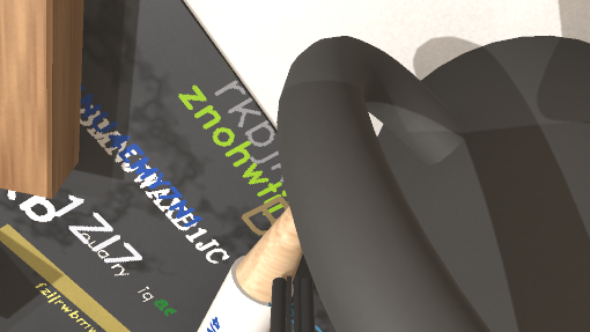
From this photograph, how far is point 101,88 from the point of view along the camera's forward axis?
0.12 metres

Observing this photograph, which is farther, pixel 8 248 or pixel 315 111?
pixel 8 248

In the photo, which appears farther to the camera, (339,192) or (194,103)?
(194,103)

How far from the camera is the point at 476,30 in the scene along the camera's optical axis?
115mm

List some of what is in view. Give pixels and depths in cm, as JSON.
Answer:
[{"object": "marker", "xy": [242, 309], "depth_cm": 13.4}, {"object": "mug", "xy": [492, 206], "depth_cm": 7.7}, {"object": "block", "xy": [4, 74], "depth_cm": 10.1}]

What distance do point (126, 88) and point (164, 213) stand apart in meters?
0.04

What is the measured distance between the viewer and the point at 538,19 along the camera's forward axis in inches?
4.46

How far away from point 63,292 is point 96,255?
2.0 centimetres

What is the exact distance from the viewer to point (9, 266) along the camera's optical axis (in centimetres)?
15.1

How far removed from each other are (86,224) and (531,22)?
0.395ft

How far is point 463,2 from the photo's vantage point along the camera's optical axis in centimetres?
11.2

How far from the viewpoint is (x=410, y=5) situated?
112mm

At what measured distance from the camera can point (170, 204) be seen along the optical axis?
0.14 metres

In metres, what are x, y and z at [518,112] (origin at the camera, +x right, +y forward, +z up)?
(0.038, 0.090, 0.009)

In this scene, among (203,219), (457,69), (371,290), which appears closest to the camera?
(371,290)

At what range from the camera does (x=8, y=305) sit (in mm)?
160

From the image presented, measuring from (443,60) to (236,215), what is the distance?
0.212ft

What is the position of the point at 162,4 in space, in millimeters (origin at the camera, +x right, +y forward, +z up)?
(-28, 112, 34)
